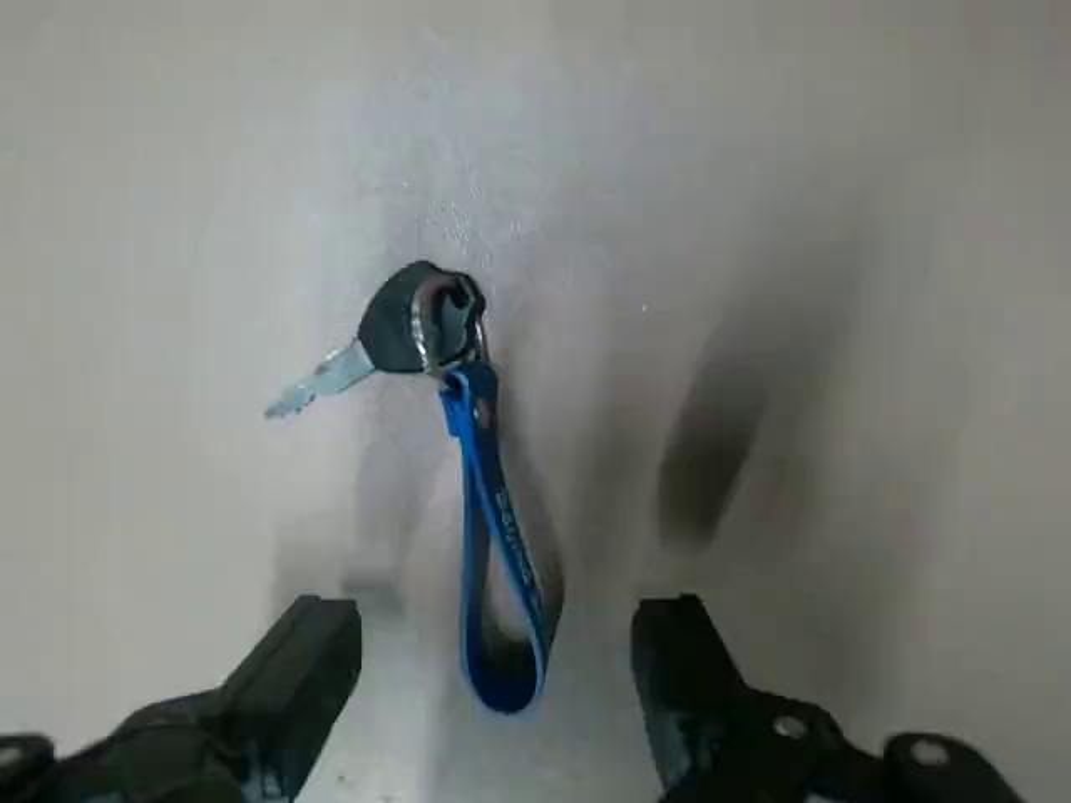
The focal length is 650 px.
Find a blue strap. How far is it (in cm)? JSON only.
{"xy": [504, 676], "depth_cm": 18.6}
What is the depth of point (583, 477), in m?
0.180
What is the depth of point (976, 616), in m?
0.185
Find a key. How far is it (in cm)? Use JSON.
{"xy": [422, 318], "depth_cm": 15.9}
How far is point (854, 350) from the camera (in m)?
0.175
